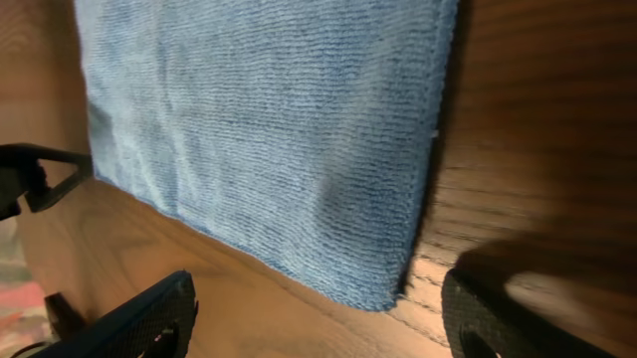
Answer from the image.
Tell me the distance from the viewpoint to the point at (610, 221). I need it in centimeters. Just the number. 6.8
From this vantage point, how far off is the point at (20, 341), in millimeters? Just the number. 1051
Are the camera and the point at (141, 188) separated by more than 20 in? No.
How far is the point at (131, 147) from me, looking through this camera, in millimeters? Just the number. 224
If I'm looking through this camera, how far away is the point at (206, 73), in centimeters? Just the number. 15.2
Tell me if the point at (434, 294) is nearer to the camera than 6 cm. No.
